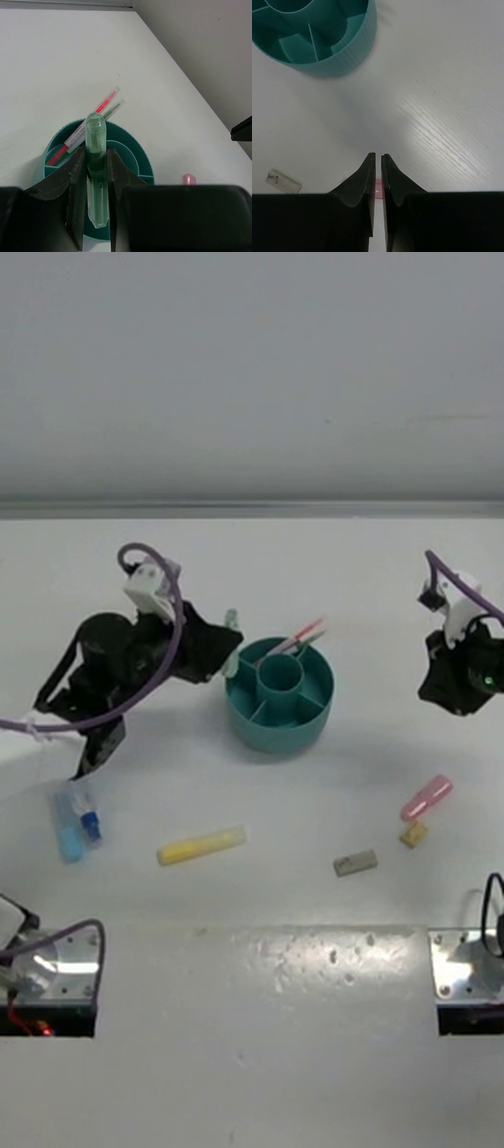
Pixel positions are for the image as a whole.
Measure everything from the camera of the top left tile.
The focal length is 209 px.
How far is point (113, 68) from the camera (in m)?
0.503
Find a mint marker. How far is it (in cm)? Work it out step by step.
Pixel: (96, 133)
Edge pixels: (95, 112), (98, 228)
Apparent size = sqrt((98 - 95)^2 + (228 - 112)^2) = 116 px
True size ≈ 8.1 cm
Distance = focal length * true size / apparent size = 209 * 8.1 / 116 = 14.6 cm
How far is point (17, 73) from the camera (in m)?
0.368
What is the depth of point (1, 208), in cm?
3.3
